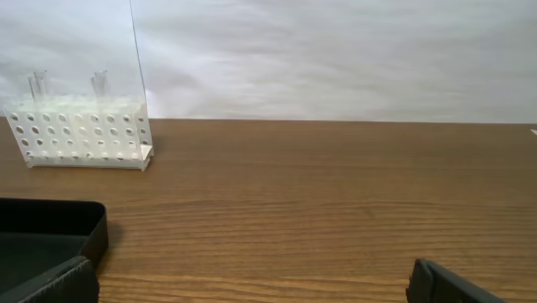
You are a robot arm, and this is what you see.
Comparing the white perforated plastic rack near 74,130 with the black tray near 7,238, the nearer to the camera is the black tray.
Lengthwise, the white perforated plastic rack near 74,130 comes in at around 189 millimetres.
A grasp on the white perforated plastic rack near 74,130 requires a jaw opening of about 100 millimetres.
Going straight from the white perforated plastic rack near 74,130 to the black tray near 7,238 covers 164 millimetres.
